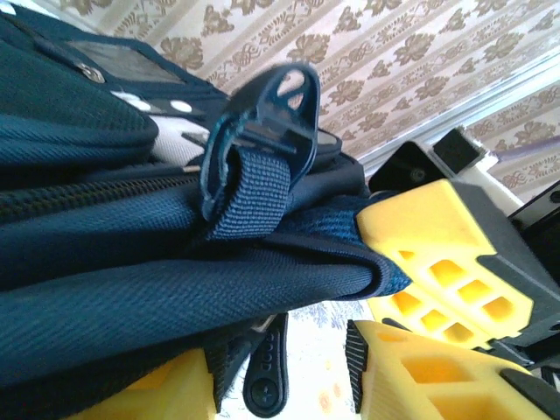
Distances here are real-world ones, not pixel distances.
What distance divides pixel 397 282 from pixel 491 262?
2.8 cm

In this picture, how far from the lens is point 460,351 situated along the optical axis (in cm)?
7.1

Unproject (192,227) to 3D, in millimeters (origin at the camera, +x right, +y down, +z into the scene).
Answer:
(-20, 4, 76)

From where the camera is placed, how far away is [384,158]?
2.867ft

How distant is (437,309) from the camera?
0.12 meters

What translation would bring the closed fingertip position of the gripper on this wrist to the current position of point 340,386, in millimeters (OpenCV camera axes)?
(83, 224, 403)

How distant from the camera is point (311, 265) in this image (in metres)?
0.09

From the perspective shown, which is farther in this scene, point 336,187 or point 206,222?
point 336,187

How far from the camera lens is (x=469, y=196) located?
12.2cm

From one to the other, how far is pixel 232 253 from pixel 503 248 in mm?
85

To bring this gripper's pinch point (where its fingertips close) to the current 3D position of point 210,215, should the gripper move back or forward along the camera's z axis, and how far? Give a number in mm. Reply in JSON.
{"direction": "back", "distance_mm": 19}

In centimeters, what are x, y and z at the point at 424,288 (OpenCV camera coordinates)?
(4.8, 2.6, 11.4)

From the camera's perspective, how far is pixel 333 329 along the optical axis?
0.55 m

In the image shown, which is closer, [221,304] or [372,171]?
[221,304]

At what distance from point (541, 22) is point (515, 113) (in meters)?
0.19

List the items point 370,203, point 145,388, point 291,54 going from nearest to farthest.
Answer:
point 145,388
point 370,203
point 291,54

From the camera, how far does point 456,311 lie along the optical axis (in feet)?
0.38

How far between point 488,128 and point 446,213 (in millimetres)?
794

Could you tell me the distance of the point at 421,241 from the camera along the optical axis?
105 mm

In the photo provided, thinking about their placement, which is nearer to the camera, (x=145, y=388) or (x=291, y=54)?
(x=145, y=388)

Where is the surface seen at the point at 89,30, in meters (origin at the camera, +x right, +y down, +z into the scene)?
(-0.228, -0.213, 0.397)

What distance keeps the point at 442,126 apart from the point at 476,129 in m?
0.07

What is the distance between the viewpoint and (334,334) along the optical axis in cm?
54.8

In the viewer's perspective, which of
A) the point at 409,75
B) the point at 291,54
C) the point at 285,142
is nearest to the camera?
the point at 285,142

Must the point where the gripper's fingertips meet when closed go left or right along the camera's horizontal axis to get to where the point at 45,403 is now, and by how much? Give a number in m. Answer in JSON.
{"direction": "left", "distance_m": 0.041}

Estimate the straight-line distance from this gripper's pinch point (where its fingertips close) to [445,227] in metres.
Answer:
0.06

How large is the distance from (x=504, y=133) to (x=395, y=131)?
22.9 cm
